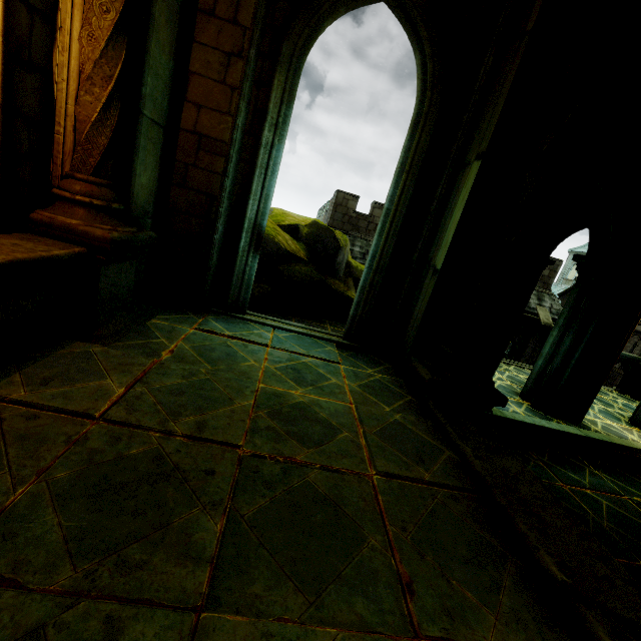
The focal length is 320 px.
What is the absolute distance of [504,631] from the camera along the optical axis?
1.77 m

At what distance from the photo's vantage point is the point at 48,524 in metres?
1.64

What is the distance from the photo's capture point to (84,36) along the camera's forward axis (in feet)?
10.4

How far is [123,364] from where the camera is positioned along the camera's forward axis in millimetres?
3131

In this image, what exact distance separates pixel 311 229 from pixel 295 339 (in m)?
6.71

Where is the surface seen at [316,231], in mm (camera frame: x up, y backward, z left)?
(3018, -10914, 119)

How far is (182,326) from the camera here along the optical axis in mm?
4516

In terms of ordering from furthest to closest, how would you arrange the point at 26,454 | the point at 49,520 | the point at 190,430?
1. the point at 190,430
2. the point at 26,454
3. the point at 49,520

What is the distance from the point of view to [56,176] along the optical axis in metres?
3.44

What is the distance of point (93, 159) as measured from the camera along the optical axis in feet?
11.5

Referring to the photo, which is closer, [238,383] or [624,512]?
[238,383]

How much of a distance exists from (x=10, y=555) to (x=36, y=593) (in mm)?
265

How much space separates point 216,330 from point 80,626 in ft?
11.7

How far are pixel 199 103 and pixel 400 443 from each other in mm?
5008

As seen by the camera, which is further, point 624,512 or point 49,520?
point 624,512

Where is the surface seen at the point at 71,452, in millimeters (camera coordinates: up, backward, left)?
(-853, -2076, 1612)

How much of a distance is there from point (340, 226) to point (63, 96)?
15751 mm

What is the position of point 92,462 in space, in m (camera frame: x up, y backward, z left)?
(-0.91, -2.05, 1.46)

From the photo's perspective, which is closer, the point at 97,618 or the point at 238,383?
the point at 97,618

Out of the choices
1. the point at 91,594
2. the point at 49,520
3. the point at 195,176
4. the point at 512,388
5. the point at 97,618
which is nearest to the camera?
the point at 97,618

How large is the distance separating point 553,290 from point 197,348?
44521 millimetres

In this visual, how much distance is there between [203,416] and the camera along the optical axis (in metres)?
2.73

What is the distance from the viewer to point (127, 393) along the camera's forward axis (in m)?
2.74
